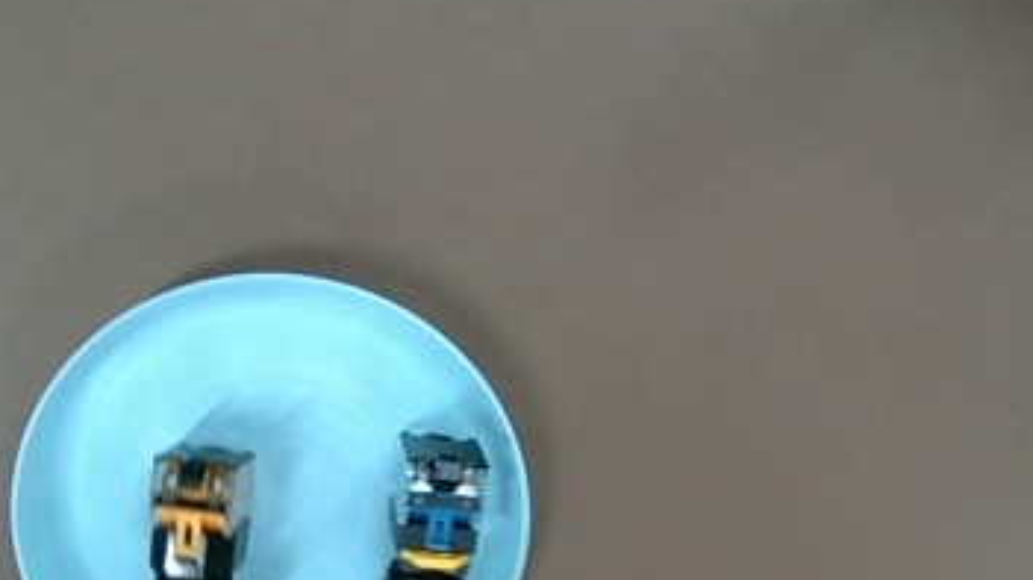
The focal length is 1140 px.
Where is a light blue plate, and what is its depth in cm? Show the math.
Location: (304, 372)
Opposite edges: (13, 512), (528, 512)
Size in pixels = 528 - 13 = 515 px
True size ~ 18.5 cm
Depth = focal length * true size / size in pixels = 1140 * 18.5 / 515 = 41.0 cm
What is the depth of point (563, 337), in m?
0.43
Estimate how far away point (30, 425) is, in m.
0.39
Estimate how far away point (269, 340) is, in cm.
41.2
